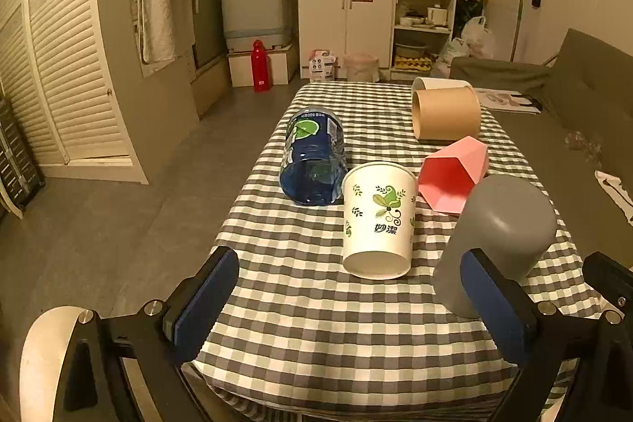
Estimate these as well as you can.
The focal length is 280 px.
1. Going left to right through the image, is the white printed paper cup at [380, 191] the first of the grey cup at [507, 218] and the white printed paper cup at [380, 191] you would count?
yes
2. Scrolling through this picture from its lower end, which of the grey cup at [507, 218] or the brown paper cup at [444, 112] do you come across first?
the grey cup
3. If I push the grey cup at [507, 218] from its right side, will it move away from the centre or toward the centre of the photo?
toward the centre
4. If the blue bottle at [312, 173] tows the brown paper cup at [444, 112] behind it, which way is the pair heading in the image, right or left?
left
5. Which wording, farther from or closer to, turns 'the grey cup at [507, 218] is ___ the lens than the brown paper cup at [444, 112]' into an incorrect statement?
farther from
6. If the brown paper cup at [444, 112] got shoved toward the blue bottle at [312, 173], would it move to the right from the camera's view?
no
